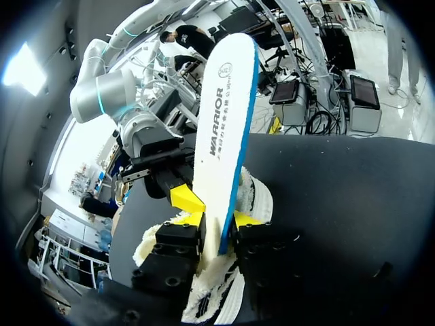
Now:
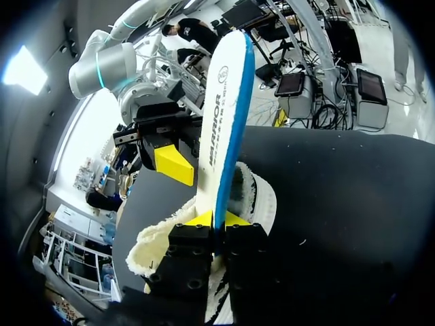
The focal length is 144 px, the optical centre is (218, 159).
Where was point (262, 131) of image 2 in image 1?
[257, 138]
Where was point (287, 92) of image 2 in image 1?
[281, 99]
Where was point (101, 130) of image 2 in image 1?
[97, 135]
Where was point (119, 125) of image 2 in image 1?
[115, 132]
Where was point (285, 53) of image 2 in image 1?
[280, 61]
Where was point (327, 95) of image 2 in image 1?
[320, 102]
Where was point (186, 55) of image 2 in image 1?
[183, 62]
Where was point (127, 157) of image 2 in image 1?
[123, 164]
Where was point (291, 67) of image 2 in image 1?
[285, 75]
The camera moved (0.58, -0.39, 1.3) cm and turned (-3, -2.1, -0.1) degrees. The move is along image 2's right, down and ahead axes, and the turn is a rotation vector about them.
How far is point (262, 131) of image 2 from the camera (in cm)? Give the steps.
Match in image 1: (257, 138)
Lens distortion: small
With the camera's turn undone = (257, 138) rotated by (3, 2.1, 0.1) degrees = (263, 130)
Shift in x = 263 − 262 = 1 px, too small to triangulate
Depth by eye ≈ 21.3 cm
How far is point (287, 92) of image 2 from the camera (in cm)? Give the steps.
Match in image 1: (281, 99)
Lens distortion: too large to triangulate
Depth by eye ≈ 77.4 cm
